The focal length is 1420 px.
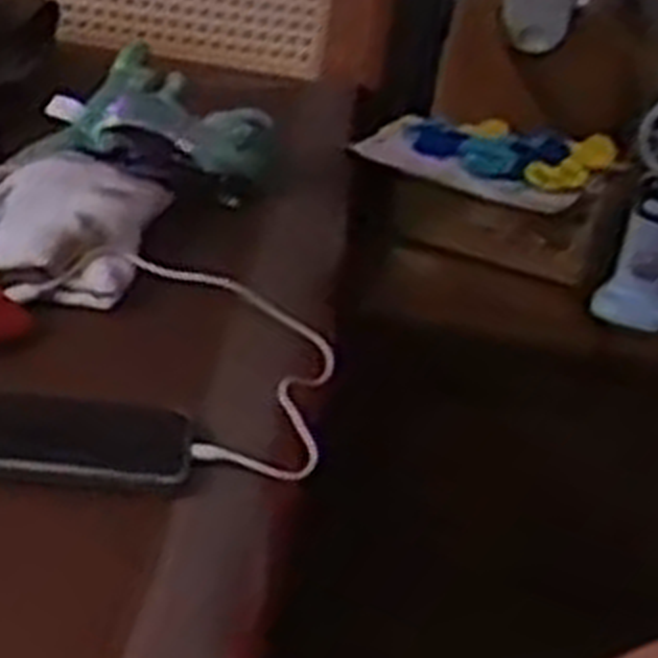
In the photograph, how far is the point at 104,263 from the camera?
2.935ft

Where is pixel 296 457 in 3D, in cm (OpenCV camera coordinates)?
(-1.8, 7.3, 80.1)

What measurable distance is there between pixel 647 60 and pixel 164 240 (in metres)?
0.455

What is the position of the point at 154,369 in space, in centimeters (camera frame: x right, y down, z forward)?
(-11.2, 2.6, 90.7)

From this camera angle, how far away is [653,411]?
1075mm

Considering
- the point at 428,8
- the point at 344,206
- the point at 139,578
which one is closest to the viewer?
the point at 139,578

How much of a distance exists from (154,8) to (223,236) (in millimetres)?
333

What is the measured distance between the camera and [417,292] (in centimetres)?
111.1

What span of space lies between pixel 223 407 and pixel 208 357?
0.035 meters

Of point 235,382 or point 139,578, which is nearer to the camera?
point 139,578

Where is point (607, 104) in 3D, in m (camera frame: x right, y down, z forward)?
(0.235, -0.189, 1.258)

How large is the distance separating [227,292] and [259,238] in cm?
17.4

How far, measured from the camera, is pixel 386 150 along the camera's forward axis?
1.149m

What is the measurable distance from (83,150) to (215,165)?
9.8 centimetres

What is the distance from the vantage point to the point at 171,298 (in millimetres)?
903

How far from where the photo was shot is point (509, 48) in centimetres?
114.8

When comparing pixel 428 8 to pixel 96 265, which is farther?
pixel 428 8

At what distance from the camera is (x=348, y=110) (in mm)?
1203

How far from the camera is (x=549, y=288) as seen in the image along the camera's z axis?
111.2cm

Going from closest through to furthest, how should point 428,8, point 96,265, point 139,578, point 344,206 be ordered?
point 139,578 < point 96,265 < point 344,206 < point 428,8

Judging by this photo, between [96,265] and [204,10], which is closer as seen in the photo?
[96,265]

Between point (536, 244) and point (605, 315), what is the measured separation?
0.248 feet

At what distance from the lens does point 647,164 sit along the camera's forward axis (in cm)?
106.1
